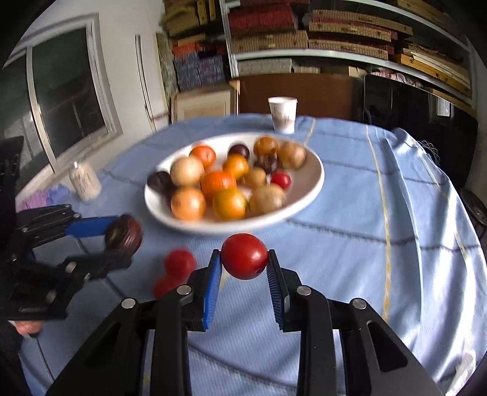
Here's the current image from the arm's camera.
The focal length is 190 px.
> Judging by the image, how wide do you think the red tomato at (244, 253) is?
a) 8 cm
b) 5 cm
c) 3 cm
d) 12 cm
c) 3 cm
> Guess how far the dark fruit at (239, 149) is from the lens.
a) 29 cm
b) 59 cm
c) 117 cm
a) 29 cm
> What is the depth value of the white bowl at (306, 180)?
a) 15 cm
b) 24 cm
b) 24 cm
